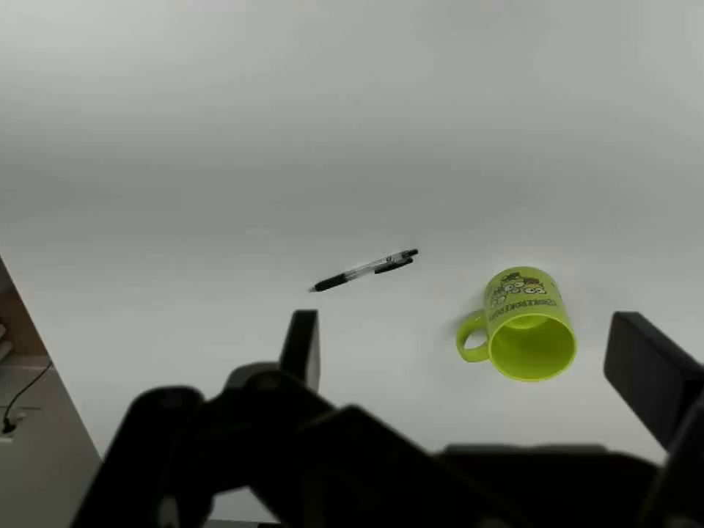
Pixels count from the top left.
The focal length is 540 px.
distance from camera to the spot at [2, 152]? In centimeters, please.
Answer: That's 61.4 centimeters.
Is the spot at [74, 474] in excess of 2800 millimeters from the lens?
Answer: no
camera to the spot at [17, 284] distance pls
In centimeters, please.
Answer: It's 70.9 centimeters away.
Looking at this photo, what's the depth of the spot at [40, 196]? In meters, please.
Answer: Depth: 0.636 meters.
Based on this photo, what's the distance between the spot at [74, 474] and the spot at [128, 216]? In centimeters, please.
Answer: Best guess: 77.1 centimeters.
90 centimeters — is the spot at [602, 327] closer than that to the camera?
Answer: yes
